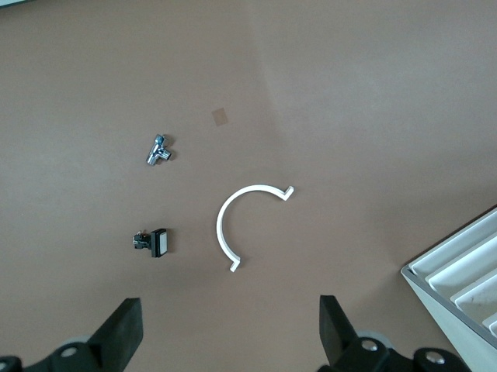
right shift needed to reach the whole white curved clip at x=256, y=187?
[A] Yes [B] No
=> [A] Yes
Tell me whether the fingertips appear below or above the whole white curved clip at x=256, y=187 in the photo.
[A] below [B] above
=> [A] below
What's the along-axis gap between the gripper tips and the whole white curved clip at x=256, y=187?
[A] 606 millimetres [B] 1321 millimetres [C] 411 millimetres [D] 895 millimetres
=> [C] 411 millimetres
